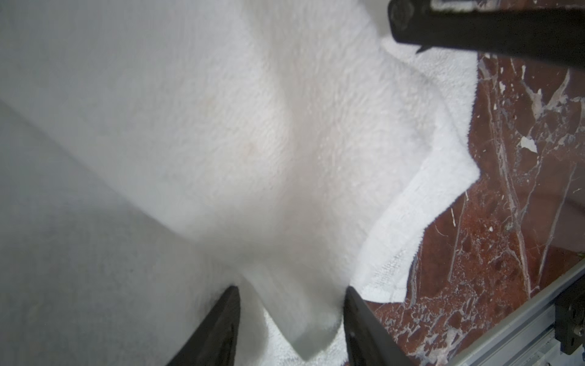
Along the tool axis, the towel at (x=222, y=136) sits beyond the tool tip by 1.6 cm.
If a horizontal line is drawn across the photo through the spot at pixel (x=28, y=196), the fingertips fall below it.
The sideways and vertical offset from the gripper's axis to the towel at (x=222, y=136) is 2.5 cm to the left and 6.7 cm up.
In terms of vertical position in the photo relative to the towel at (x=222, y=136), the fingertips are further down.
